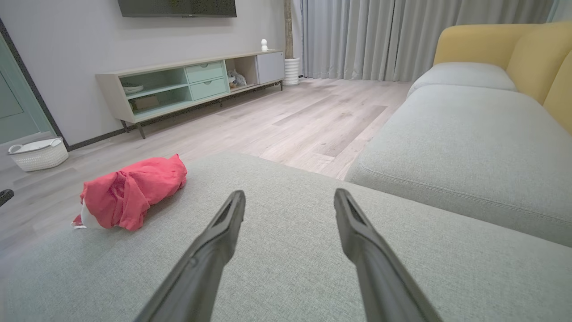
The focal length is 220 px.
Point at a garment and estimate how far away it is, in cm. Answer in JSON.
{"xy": [129, 192], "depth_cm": 33.8}
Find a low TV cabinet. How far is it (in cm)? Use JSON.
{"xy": [191, 84], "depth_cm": 199.3}
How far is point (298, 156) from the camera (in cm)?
136.2
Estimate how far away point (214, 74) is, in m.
2.14
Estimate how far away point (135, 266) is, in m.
0.30
